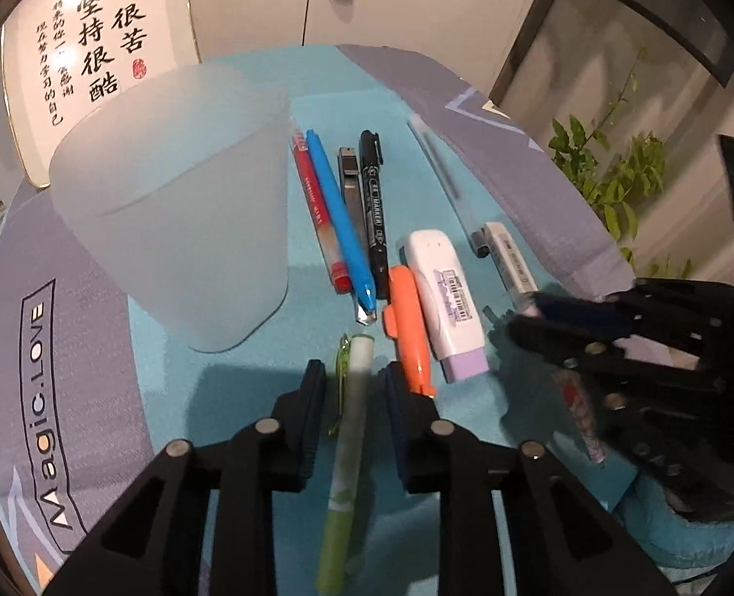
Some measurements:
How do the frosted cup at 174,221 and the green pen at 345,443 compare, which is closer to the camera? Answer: The frosted cup is closer to the camera.
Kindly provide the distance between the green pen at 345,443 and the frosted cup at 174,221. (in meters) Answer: It's about 0.098m.
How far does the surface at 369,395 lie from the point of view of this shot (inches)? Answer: Approximately 5.0in.
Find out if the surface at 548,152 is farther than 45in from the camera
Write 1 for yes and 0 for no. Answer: 0
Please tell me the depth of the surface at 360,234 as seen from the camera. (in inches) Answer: Approximately 6.3in.
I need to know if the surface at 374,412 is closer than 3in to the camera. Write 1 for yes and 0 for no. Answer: 0
